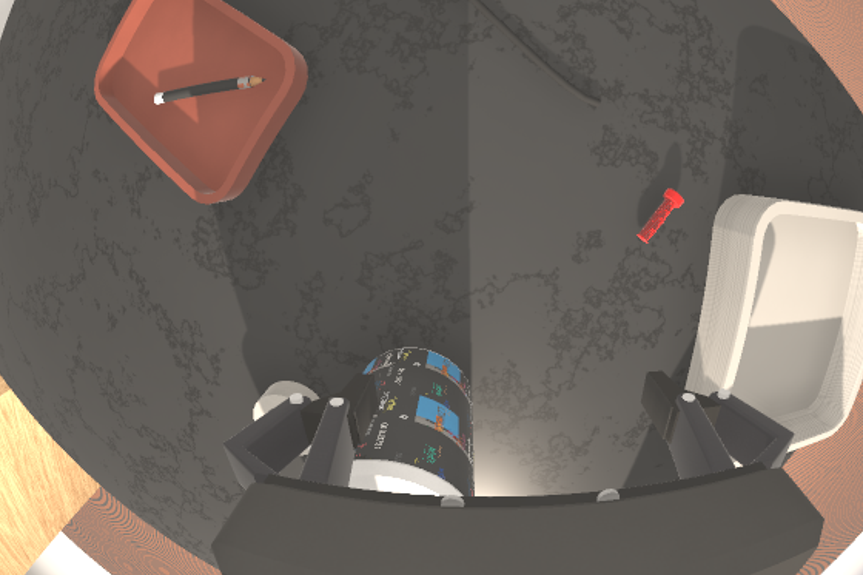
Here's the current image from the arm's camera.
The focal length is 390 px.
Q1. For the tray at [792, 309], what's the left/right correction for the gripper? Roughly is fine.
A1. Right 9 inches

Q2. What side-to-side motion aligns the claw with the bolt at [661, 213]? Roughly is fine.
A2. Right 4 inches

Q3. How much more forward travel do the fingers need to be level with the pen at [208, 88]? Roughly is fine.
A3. Around 3 inches

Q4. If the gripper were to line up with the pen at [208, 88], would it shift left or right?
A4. Left

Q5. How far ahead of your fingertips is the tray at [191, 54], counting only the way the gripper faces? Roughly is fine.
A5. Around 3 inches

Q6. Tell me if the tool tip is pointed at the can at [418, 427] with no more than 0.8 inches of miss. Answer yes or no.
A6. No

